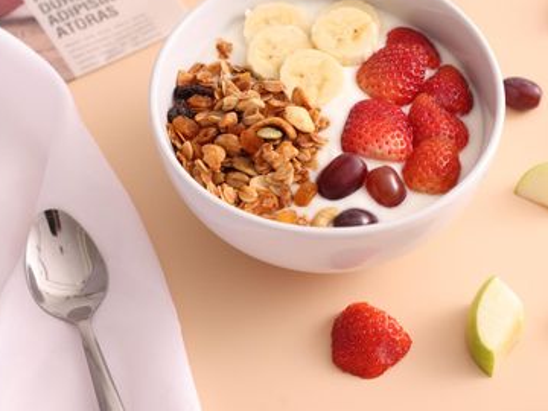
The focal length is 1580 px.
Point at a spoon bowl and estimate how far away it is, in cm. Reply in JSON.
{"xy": [64, 268], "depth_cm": 64.2}
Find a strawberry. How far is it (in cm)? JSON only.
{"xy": [367, 341], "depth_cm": 63.7}
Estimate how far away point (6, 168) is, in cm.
68.6
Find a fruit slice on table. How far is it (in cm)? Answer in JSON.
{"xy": [493, 324], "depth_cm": 64.3}
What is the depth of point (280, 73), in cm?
66.8
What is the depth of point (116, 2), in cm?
76.8
